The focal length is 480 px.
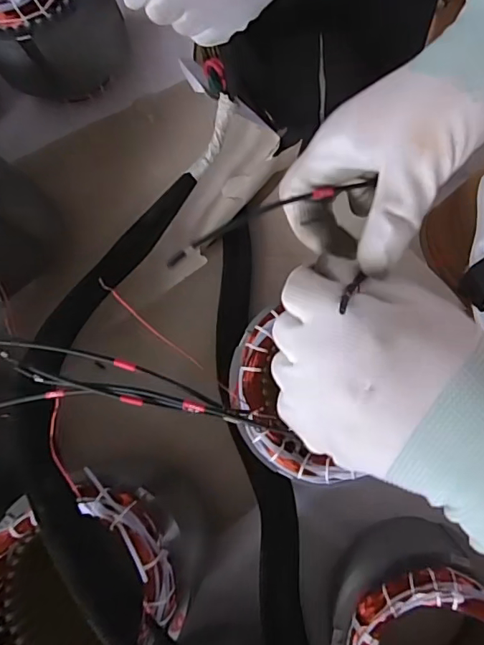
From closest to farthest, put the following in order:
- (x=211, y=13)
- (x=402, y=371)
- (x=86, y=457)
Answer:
(x=402, y=371) < (x=211, y=13) < (x=86, y=457)

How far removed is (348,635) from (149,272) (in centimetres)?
36.6

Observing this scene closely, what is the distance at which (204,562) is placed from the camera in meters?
0.475

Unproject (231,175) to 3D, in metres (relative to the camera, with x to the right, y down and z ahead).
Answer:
(-0.006, -0.160, 0.497)

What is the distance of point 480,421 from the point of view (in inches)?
7.34

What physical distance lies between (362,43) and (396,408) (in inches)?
24.02

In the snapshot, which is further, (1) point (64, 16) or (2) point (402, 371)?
(1) point (64, 16)

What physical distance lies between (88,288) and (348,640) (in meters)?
0.357

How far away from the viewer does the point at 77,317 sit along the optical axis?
45.3cm

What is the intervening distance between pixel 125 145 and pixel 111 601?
0.469 m

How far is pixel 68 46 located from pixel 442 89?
1.507ft

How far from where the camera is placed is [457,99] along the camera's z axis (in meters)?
0.193

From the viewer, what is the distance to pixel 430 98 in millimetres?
197

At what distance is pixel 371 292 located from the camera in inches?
8.24

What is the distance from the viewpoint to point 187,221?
0.518 m

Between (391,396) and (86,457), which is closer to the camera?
(391,396)

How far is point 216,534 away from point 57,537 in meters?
0.182

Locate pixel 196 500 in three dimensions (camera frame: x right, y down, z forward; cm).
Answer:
(-3.8, 17.1, 49.8)

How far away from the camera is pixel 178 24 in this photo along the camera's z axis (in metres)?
0.374

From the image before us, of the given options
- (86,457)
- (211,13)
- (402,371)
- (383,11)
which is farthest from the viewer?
(383,11)

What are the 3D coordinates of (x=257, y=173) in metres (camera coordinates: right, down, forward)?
(0.020, -0.160, 0.487)

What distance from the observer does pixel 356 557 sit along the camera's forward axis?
0.461 metres

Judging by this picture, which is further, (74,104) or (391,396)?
(74,104)
